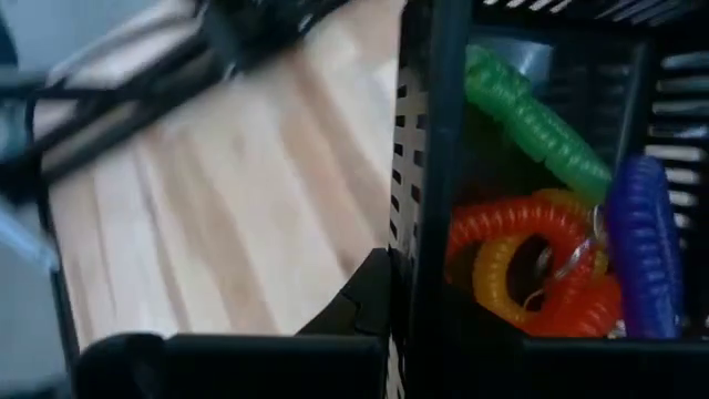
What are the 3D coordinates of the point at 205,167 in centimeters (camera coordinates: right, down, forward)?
(-18.1, -4.0, 43.4)

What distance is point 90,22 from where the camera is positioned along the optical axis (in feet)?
1.766

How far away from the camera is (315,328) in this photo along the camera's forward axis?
6.1 cm

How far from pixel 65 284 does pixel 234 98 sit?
31.1 cm

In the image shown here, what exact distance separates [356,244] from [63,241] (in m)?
0.387

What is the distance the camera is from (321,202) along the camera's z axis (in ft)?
1.272

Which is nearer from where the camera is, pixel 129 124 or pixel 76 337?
pixel 76 337

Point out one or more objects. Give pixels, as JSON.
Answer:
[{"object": "coiled bands", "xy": [490, 273]}]

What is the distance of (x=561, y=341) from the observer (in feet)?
0.115

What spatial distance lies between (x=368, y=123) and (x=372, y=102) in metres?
0.026

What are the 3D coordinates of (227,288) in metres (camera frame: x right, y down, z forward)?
(-0.138, 0.095, 0.389)

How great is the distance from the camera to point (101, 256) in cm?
44.0

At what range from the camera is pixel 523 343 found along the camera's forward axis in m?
0.036

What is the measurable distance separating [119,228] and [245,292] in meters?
0.196

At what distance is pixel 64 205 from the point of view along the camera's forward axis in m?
0.474

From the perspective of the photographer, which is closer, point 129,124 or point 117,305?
point 117,305

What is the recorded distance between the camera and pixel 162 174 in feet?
1.468
